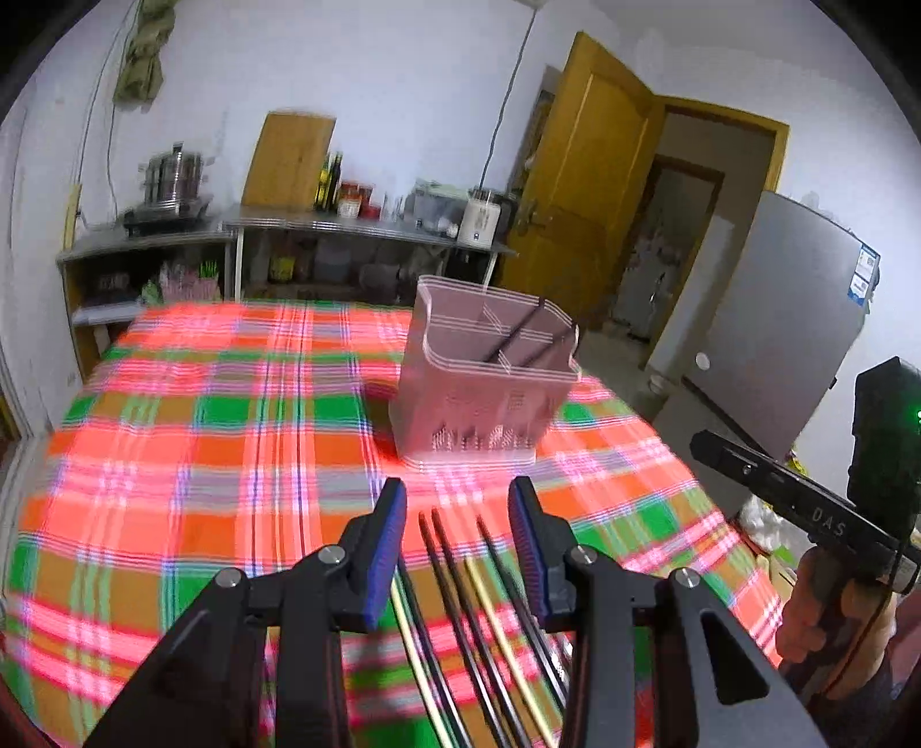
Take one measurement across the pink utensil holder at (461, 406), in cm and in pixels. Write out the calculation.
Actual size ≈ 17.2 cm
Edge pixels: (467, 463), (508, 291)
Size in the image = √((508 - 467)² + (463 - 291)²) = 177 px
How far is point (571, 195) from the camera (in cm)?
145.4
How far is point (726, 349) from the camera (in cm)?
90.4
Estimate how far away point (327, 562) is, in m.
0.072
